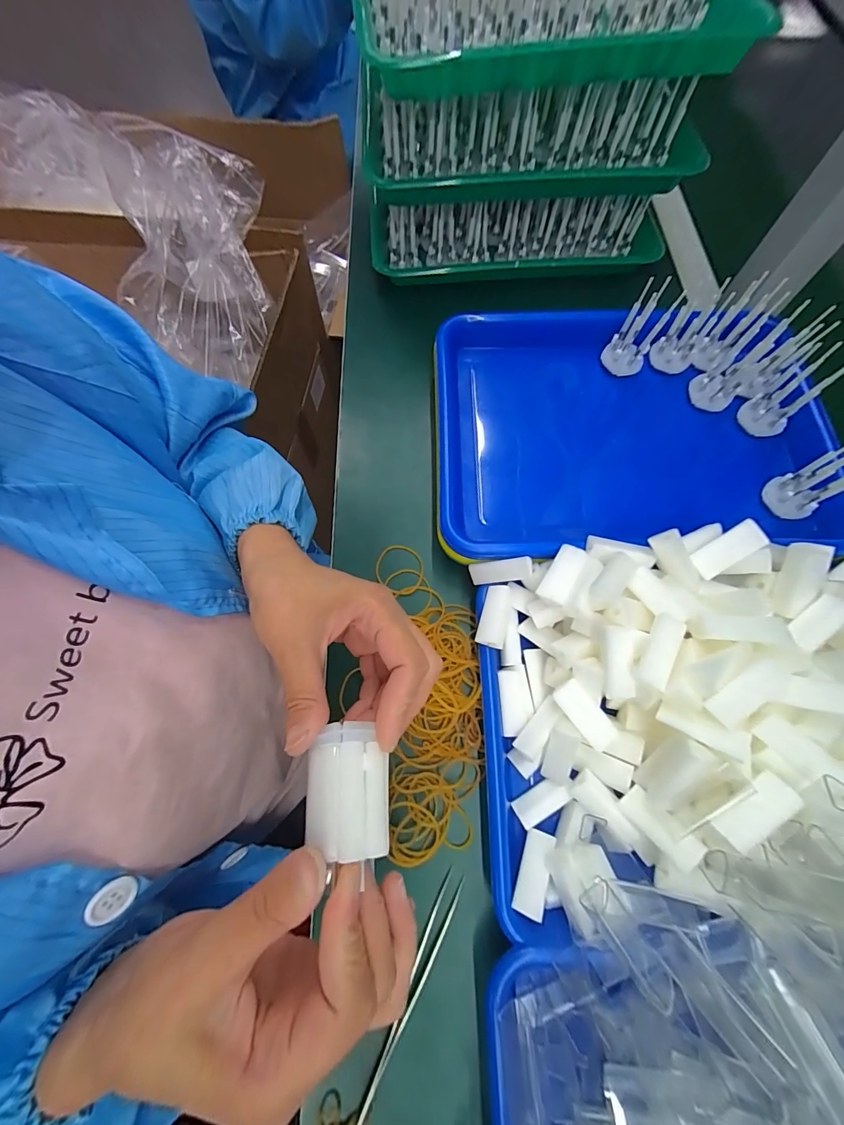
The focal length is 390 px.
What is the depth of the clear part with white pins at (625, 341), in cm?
35.6
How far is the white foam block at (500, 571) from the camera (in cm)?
29.8
